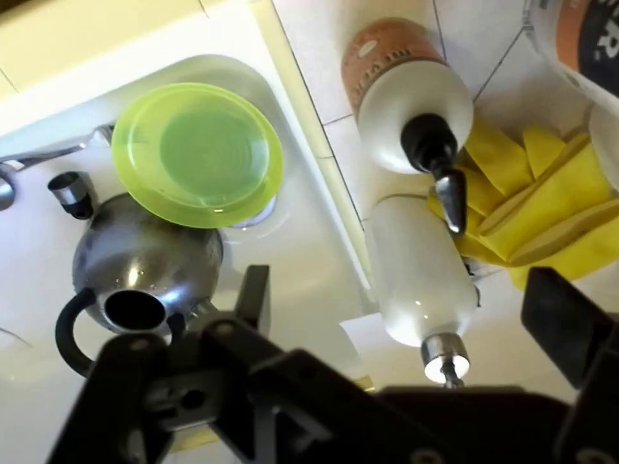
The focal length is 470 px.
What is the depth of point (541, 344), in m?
0.149
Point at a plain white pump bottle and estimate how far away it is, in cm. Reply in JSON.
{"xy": [425, 270], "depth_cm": 36.5}
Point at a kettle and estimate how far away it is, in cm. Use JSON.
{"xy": [148, 258], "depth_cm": 58.5}
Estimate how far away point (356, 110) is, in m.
0.291
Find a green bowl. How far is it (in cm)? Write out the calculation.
Pixel: (200, 154)
Endpoints: (112, 155), (282, 155)
Size in the image = 282 - 112 = 170 px
Actual size: about 18.3 cm
Distance = focal length * actual size / size in the image = 470 * 18.3 / 170 = 50.6 cm
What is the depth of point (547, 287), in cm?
14.4
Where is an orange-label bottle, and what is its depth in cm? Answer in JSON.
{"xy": [386, 64], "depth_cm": 27.6}
